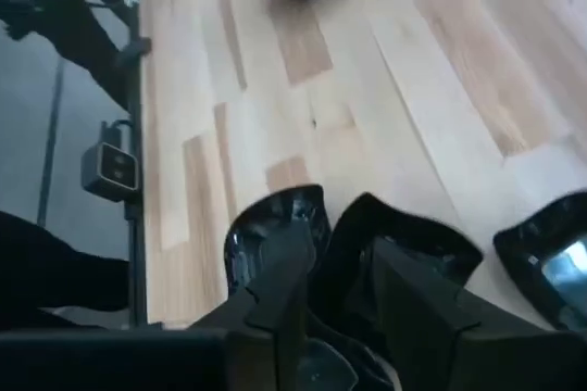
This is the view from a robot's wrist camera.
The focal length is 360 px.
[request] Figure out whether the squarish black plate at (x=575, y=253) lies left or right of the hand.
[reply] right
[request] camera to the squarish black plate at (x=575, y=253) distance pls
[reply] 19.1 cm
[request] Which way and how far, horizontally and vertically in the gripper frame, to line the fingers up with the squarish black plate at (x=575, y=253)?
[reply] right by 13.6 cm, then down by 4.1 cm
